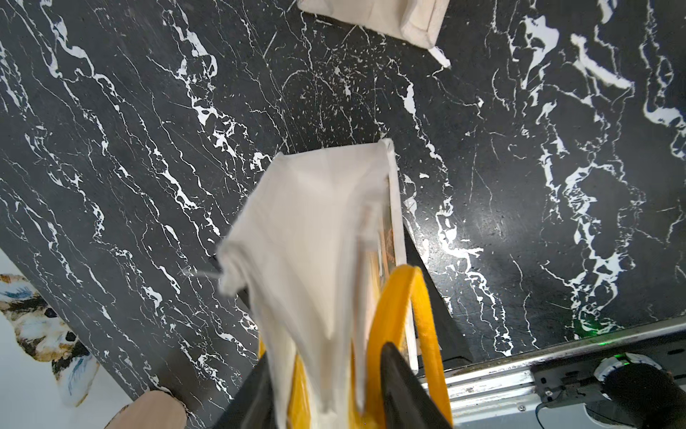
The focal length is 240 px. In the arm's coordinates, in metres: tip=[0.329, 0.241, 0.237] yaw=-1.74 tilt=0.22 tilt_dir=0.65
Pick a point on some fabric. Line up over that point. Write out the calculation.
Fabric: at (411, 20)
Spot straight below the gripper: (334, 354)
Gap right in the image ~ 0.039 m
Gap up in the image ~ 0.176 m
Image right, in the arm's axes = (cos(yaw), sin(yaw)) = (cos(-1.74), sin(-1.74)) = (-0.168, -0.986)
Image up, in the arm's axes = (-sin(yaw), cos(yaw)) = (0.986, -0.168)
Move = gap right * image right + gap up * image up = 0.039 * (-0.168, -0.986) + 0.176 * (0.986, -0.168) = (0.167, -0.068) m
Target = tip + move = (0.329, 0.241) + (0.167, -0.068) = (0.496, 0.173) m
Length of the move = sqrt(0.167**2 + (-0.068)**2) = 0.180 m
Lined up already (within 0.02 m)? 0.180 >= 0.02, so no
